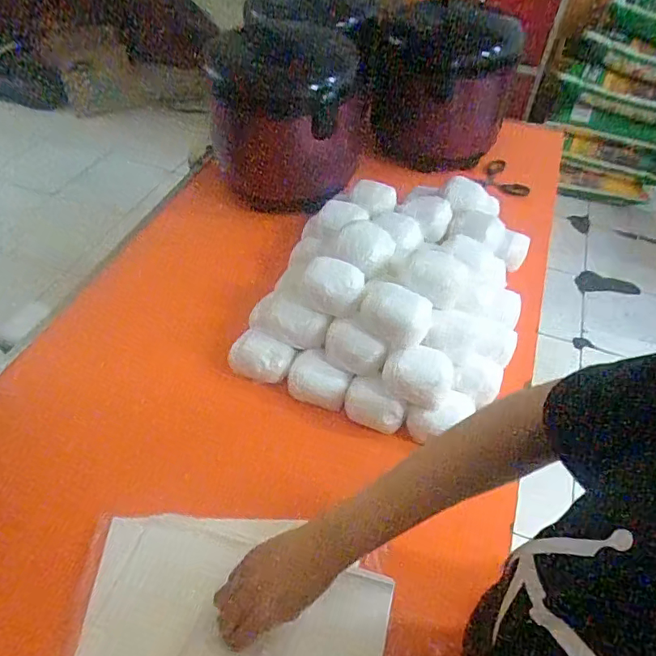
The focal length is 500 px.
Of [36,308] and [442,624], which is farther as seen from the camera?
[36,308]

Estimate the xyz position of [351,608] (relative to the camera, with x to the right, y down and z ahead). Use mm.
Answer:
(22, 270, 473)

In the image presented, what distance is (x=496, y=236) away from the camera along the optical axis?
728 mm

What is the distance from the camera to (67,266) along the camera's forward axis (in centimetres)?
71.5

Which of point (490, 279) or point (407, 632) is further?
point (490, 279)

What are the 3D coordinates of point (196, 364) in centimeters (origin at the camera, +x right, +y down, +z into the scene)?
(-21.6, 5.9, 81.8)

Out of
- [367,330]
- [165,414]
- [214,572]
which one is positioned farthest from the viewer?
[165,414]

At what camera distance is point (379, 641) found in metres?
0.460

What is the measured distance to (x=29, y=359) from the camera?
0.717m

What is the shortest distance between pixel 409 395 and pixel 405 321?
0.281 feet

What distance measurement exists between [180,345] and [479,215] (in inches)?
19.83

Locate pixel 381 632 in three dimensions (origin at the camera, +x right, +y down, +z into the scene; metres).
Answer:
(0.051, 0.287, 0.464)

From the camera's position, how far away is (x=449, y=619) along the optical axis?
456 millimetres

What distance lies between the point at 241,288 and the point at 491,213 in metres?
0.407

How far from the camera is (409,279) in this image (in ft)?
1.913

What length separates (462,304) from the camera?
2.009 ft

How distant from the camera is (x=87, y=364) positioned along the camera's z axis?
75.1 centimetres

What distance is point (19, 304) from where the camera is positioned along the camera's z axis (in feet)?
2.292

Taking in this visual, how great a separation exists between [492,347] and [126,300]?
0.539m

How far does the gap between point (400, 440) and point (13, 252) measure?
0.572 m

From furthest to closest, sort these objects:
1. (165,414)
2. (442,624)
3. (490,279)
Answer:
(165,414)
(490,279)
(442,624)

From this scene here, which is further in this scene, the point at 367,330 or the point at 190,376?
the point at 190,376

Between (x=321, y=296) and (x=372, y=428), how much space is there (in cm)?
16.9
